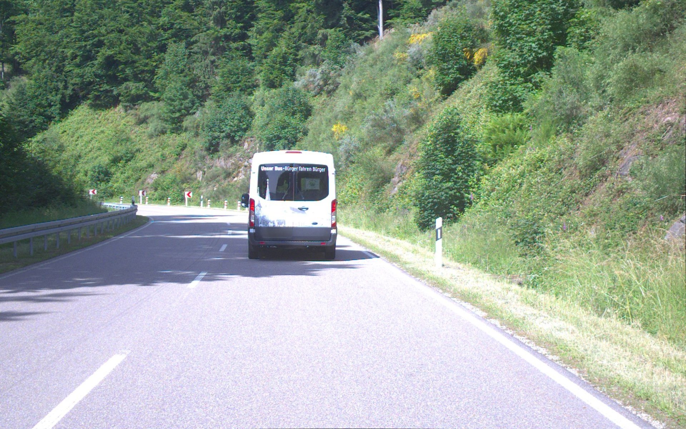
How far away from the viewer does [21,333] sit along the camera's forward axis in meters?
13.4

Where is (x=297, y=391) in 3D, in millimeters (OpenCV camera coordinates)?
(-335, 1405, 9538)

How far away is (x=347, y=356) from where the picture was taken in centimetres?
1162

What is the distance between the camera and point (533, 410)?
8.78 meters

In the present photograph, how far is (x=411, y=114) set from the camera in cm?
6582

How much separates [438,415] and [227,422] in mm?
1510

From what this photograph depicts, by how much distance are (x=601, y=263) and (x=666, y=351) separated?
25.2ft

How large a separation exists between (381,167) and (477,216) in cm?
2653

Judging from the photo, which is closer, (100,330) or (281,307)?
(100,330)

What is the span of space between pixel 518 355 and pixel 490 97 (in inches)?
1772

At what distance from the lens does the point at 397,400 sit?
9.08 m

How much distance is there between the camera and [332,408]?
28.8 feet

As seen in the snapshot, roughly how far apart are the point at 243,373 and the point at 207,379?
1.47ft

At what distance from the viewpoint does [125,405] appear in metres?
8.84

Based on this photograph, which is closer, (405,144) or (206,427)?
(206,427)

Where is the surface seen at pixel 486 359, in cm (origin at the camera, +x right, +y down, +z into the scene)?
(136, 138, 1143)

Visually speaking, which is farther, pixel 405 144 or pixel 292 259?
pixel 405 144

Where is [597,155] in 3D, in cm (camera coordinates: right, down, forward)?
(597, -127, 2848)

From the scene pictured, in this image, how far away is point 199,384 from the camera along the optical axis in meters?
9.84

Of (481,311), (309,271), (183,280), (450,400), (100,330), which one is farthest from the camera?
(309,271)

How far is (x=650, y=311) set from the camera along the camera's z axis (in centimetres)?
1530

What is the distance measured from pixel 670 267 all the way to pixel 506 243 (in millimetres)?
13872

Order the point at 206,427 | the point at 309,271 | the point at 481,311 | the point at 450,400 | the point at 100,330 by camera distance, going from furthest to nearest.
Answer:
the point at 309,271
the point at 481,311
the point at 100,330
the point at 450,400
the point at 206,427
